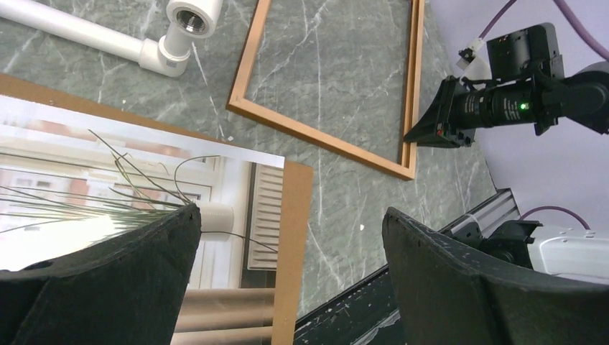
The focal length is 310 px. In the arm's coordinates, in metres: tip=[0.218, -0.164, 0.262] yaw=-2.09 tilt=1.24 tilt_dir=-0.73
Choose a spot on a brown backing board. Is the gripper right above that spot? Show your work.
Brown backing board: at (296, 245)
Where the gripper would land: (184, 241)
Offset right in the image ≈ 0.142 m
Offset up in the image ≈ 0.001 m
Image right, in the arm's axes = (cos(yaw), sin(yaw)) = (cos(-2.09), sin(-2.09)) = (-0.496, -0.868)
Image up, in the arm's axes = (-sin(yaw), cos(yaw)) = (0.868, -0.496)
Move = offset right × image right + offset up × image up = 0.142 × (-0.496, -0.868) + 0.001 × (0.868, -0.496) = (-0.070, -0.124) m
Goal = tip + move = (0.218, -0.164) + (-0.070, -0.124) = (0.148, -0.288) m
Length of the move = √((-0.070)² + (-0.124)²) = 0.142 m
Lined up (within 0.02 m)? 0.142 ≥ 0.02, so no
